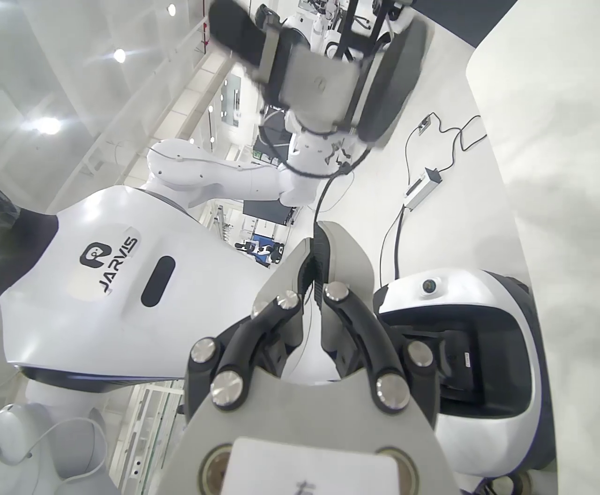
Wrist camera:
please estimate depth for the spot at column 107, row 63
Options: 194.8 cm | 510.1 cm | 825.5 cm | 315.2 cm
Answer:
315.2 cm
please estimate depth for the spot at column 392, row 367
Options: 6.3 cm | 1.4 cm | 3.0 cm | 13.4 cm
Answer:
6.3 cm
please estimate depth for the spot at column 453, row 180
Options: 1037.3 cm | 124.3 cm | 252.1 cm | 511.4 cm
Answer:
124.3 cm
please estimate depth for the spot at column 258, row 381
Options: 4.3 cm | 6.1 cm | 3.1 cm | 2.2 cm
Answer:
6.1 cm
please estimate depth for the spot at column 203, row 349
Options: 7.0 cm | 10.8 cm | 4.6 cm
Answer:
7.0 cm
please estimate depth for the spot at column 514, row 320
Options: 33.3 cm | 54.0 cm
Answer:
54.0 cm
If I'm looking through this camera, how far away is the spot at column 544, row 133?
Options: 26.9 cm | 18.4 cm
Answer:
26.9 cm
